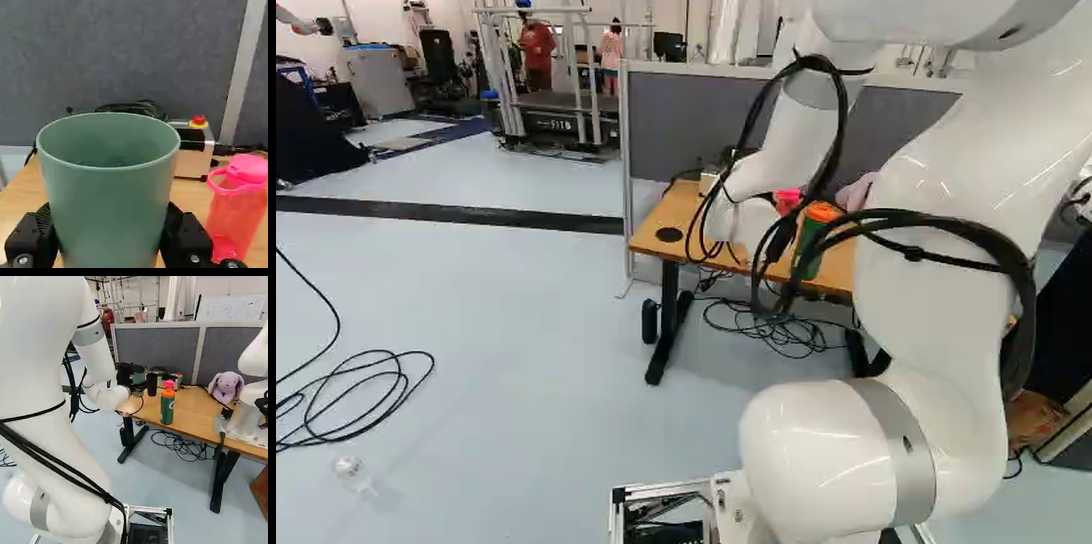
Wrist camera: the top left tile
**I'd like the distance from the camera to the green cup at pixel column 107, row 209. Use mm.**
102

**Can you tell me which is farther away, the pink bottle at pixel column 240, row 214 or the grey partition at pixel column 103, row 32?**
grey partition

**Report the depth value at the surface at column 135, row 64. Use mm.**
650

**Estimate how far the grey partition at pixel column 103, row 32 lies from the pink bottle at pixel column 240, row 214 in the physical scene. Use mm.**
545

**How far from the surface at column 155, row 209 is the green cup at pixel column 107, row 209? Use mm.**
27

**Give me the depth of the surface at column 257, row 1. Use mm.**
567

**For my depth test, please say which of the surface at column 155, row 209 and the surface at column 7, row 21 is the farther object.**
surface at column 7, row 21

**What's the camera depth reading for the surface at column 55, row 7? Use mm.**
607

